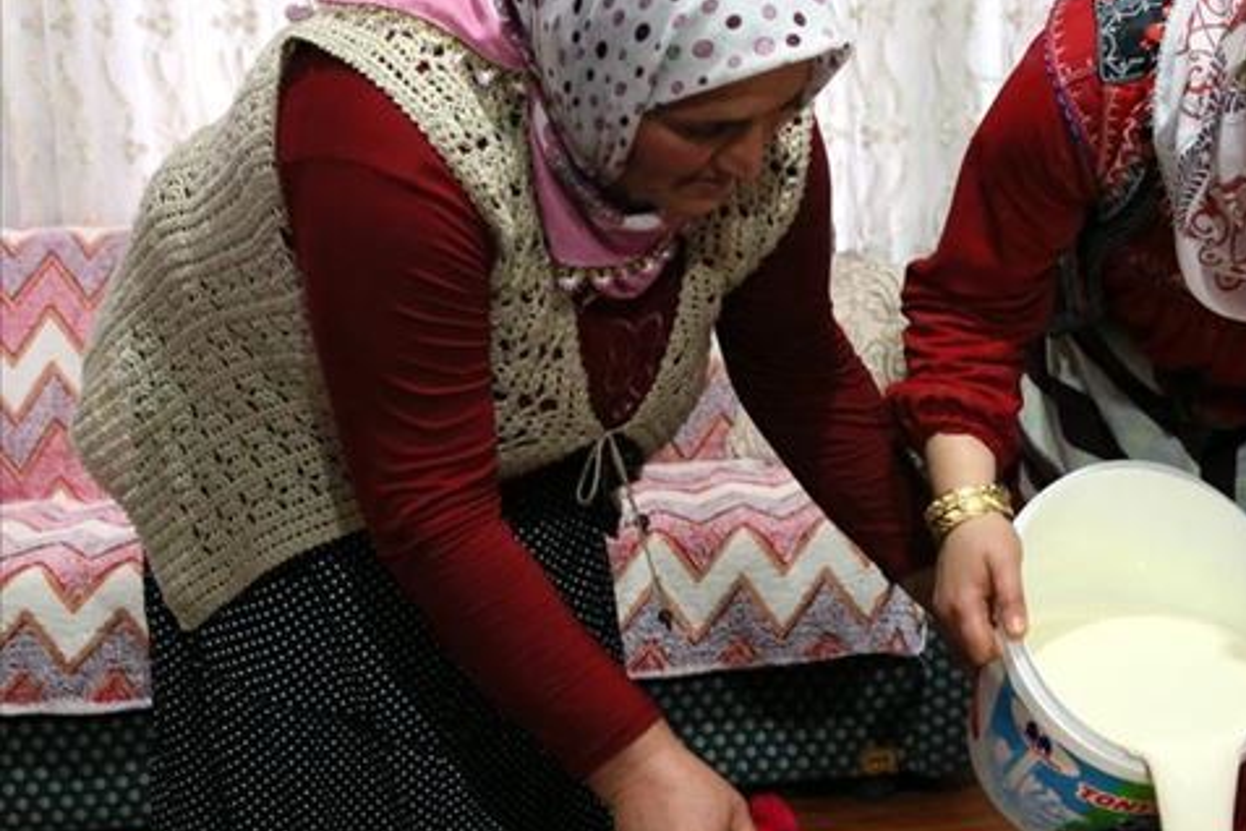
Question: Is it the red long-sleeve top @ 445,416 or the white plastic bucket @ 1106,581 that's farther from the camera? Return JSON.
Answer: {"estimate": "white plastic bucket"}

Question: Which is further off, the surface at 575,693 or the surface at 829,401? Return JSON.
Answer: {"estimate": "surface at 829,401"}

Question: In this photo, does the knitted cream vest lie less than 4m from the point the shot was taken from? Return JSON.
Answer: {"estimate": true}

